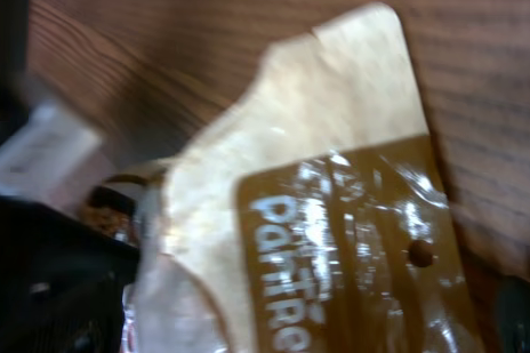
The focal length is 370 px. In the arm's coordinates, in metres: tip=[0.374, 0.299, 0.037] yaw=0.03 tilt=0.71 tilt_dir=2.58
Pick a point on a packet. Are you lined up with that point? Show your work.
Packet: at (310, 271)
Going straight down, the gripper lands at: (369, 263)
Gap right in the picture ~ -0.018 m
Gap up in the picture ~ -0.004 m
Picture right, in the arm's axes = (cos(yaw), sin(yaw)) = (cos(0.03), sin(0.03)) = (1.000, 0.030)
Picture up, in the arm's axes = (-sin(yaw), cos(yaw)) = (-0.030, 1.000)
Move = gap right * picture right + gap up * picture up = -0.018 * (1.000, 0.030) + (-0.004) * (-0.030, 1.000) = (-0.018, -0.005) m
New position = tip + move = (0.374, 0.299) + (-0.018, -0.005) = (0.356, 0.294) m
Distance to move = sqrt((-0.018)**2 + (-0.005)**2) = 0.019 m
Lined up (within 0.02 m)? 0.019 < 0.02, so yes
